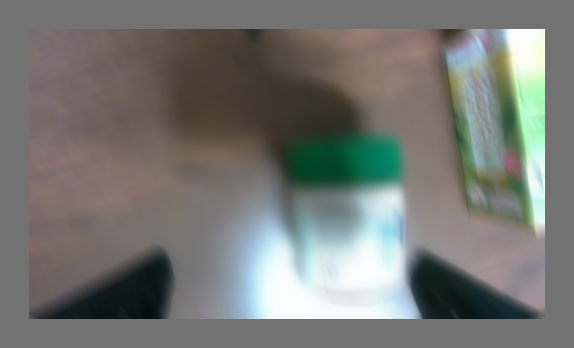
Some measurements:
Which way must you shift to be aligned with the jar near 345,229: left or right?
Right.
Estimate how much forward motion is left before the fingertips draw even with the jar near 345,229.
~3.7 cm.
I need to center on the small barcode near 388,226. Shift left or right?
Right.
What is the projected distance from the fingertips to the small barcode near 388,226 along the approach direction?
~3.9 cm.
